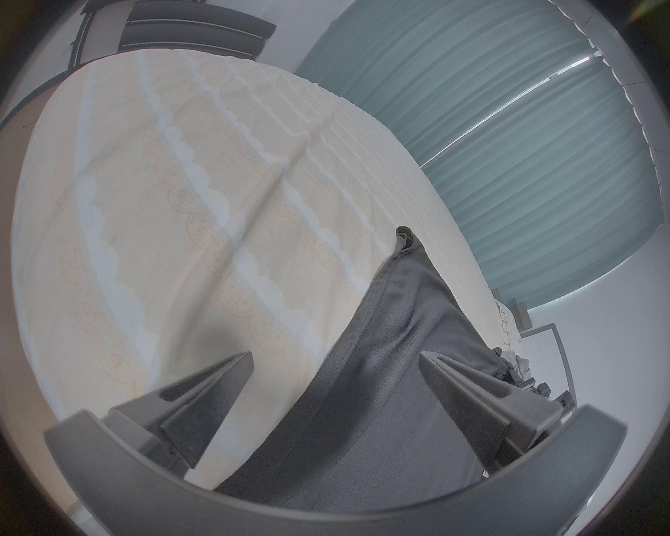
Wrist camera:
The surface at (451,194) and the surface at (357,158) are 53.2 in apart.
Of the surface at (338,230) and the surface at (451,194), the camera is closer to the surface at (338,230).
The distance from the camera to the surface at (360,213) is 8.6 in.
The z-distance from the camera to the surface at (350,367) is 4.8 in.
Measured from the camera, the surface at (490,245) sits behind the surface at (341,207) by 40.3 in.
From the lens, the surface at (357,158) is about 11.9 in away.
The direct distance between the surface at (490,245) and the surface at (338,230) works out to 66.3 in.
